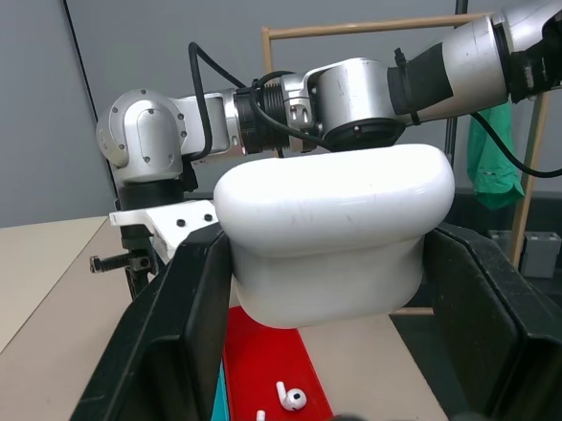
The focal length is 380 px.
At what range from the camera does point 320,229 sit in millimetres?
78

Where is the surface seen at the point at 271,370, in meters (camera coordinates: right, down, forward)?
(-0.008, 0.134, 0.313)

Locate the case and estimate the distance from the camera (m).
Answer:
[334, 236], 0.080 m

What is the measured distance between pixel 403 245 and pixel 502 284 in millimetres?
28

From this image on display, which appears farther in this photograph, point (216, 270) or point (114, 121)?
point (114, 121)

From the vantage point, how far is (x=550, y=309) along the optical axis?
6.1 cm

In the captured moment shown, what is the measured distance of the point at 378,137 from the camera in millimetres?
297

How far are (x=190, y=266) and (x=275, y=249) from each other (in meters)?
0.018

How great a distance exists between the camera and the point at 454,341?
0.079m

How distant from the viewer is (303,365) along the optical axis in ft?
1.033

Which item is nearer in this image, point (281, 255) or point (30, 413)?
point (281, 255)

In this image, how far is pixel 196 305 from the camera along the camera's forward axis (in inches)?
2.67

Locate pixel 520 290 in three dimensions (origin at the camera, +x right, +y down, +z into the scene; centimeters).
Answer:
(4.1, 1.4, 6.4)

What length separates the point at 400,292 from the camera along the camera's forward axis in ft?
0.319

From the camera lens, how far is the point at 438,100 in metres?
0.287

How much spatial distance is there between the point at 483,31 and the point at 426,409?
0.276 meters

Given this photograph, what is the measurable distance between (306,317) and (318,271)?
15mm
